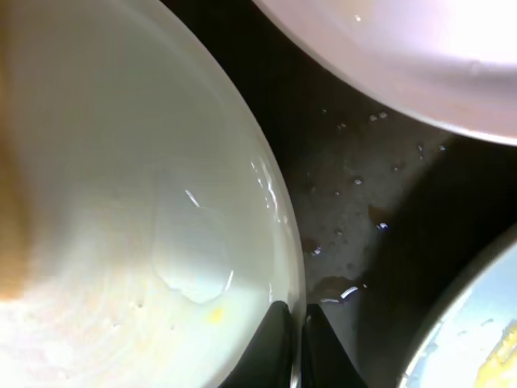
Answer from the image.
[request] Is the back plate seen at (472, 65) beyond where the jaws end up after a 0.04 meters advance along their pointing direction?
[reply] Nope
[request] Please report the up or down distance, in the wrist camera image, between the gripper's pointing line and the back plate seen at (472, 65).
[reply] Moving 0.064 meters up aligns it.
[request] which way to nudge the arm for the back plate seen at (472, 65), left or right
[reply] Right.
